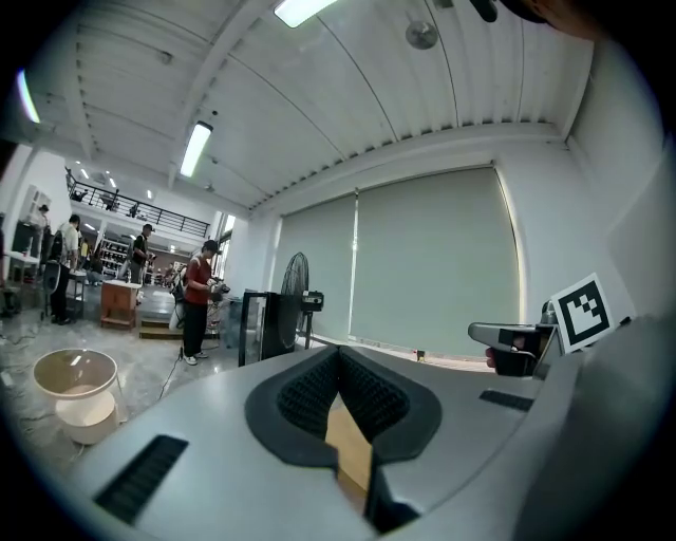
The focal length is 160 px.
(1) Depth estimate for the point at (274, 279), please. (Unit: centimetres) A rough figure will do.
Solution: In this image, the depth of the point at (274, 279) is roughly 309 cm.
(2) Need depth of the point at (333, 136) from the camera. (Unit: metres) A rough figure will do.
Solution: In camera coordinates, the point at (333, 136) has a depth of 1.72 m.
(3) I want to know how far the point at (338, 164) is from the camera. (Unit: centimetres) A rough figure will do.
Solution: The estimated depth of the point at (338, 164) from the camera is 219 cm.
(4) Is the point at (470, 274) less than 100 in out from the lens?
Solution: Yep.
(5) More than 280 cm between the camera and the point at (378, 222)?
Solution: Nope.
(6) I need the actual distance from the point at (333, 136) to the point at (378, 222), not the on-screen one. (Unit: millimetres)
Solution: The segment joining the point at (333, 136) and the point at (378, 222) has a length of 1294 mm.
